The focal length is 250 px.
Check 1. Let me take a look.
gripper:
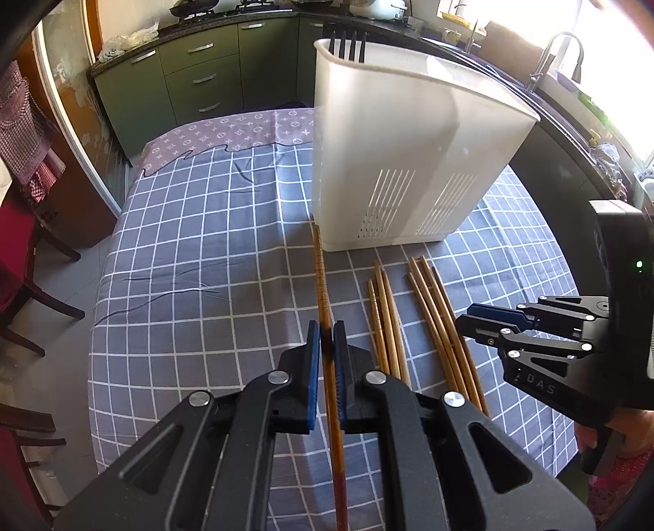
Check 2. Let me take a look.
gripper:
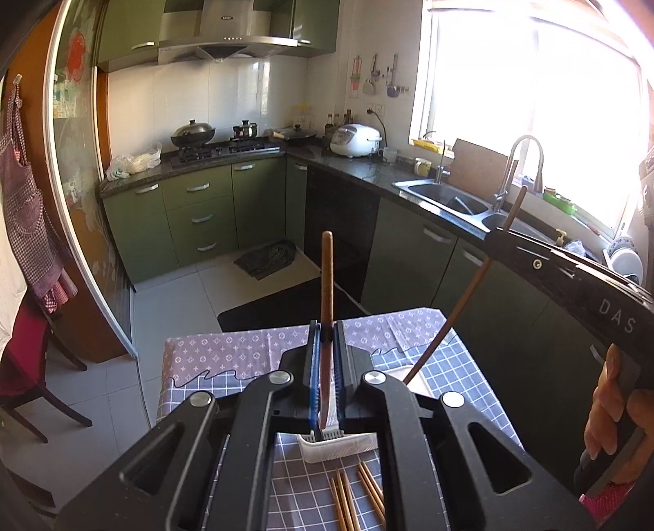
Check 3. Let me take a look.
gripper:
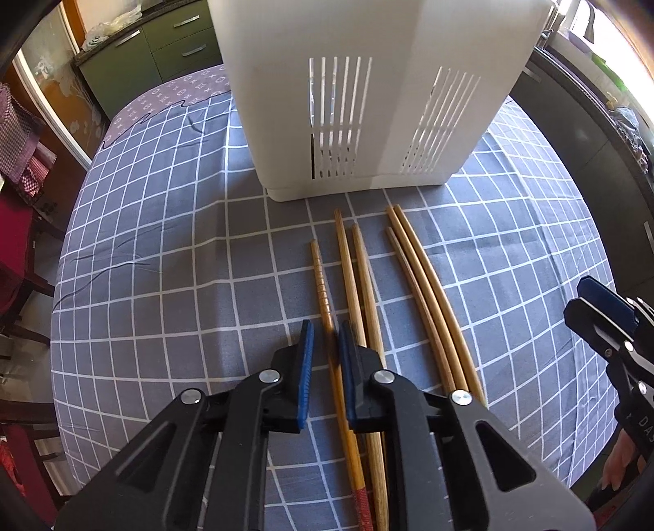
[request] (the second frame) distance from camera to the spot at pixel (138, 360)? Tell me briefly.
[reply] Somewhere near 105.9 cm.
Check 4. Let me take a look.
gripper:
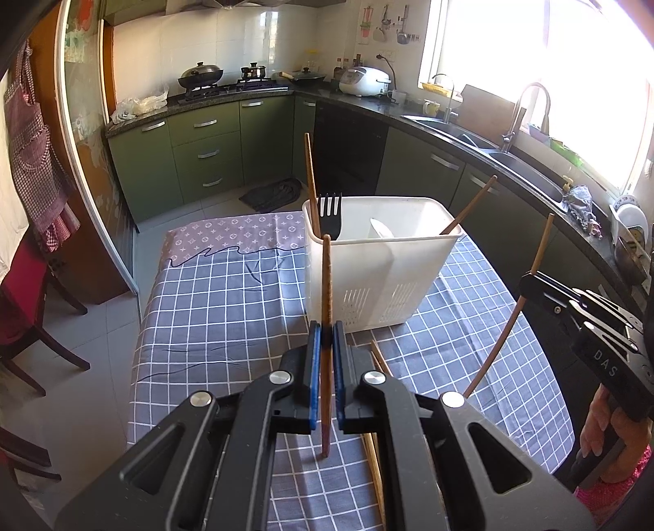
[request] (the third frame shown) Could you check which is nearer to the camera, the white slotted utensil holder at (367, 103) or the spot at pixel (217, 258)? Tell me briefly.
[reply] the white slotted utensil holder at (367, 103)
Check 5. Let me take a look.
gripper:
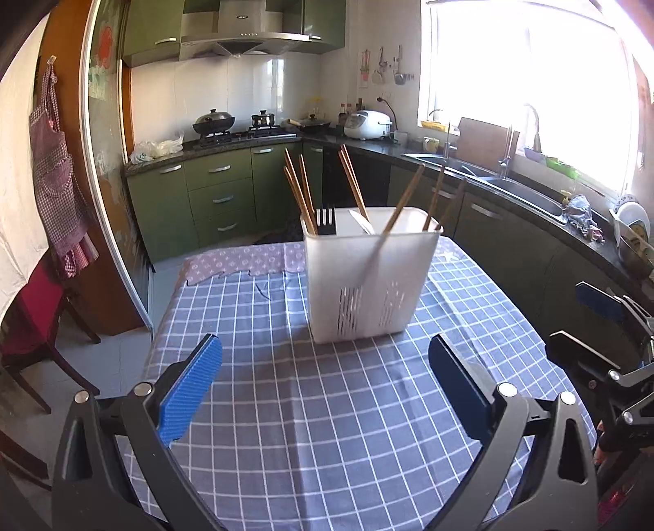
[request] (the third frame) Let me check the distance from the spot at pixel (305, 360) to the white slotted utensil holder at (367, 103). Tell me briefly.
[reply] roughly 10.8 cm
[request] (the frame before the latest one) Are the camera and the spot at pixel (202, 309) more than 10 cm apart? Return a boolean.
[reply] True
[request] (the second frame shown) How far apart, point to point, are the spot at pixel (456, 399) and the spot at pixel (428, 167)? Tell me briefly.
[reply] Approximately 145.4 cm.
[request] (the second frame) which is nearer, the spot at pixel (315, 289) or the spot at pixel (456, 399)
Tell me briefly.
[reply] Closer: the spot at pixel (456, 399)
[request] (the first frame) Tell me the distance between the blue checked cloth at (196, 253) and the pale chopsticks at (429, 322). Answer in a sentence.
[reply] They're about 21.2 cm apart.
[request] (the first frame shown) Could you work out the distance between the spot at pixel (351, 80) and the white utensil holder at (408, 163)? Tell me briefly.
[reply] Around 6.4 cm.
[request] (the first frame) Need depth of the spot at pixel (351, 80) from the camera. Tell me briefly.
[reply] 8.2 cm or so.
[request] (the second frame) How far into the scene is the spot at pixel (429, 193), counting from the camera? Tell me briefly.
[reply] Somewhere near 113.4 cm.
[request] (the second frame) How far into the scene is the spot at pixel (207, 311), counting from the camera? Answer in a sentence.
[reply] That's 143.3 cm.
